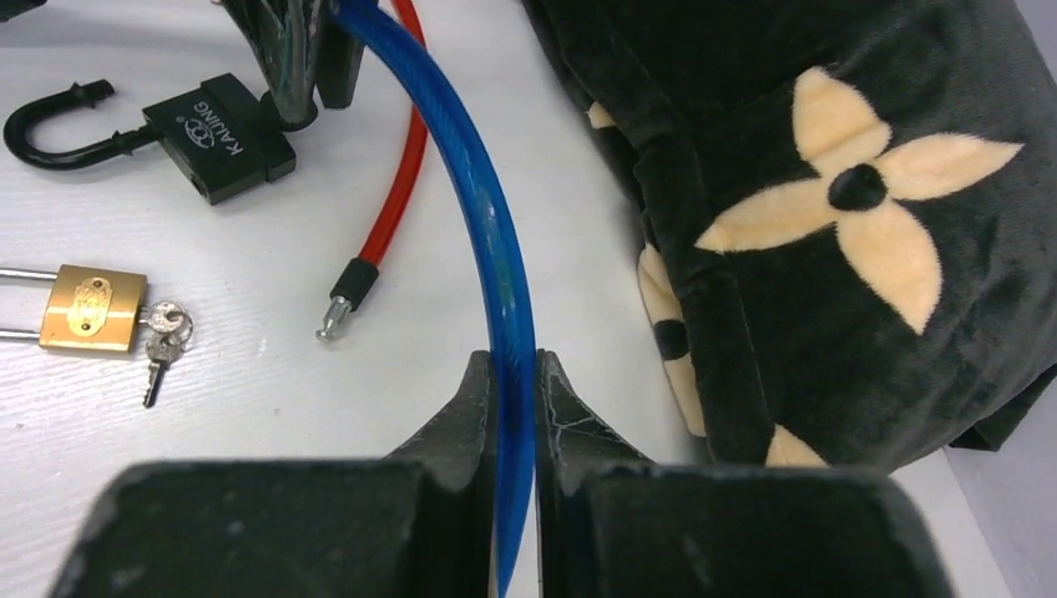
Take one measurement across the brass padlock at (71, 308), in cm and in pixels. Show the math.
Real span ~ 3.6 cm
Endpoints: (69, 348), (74, 266)
Span in the image = sqrt((74 - 69)**2 + (348 - 266)**2) = 82 px
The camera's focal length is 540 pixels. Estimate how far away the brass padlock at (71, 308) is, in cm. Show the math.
Distance from the camera = focal length * real span / span in the image = 540 * 3.6 / 82 = 23.7 cm
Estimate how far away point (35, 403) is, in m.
0.220
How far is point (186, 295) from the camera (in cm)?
25.7
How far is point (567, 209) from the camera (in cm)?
38.7
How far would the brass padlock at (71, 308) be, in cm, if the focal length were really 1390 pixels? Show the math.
Distance from the camera = focal length * real span / span in the image = 1390 * 3.6 / 82 = 61.0 cm
